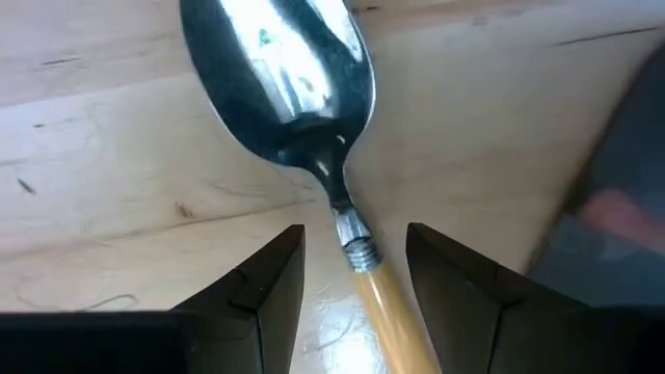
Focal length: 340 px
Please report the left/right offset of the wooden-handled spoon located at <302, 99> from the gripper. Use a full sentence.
Relative to the jaws, the side-to-side position of the wooden-handled spoon located at <302, 99> is 18 millimetres left.
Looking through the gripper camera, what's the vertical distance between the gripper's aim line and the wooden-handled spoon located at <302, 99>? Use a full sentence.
To line the gripper up with the wooden-handled spoon located at <302, 99> in its own frame, it must move 45 millimetres up.
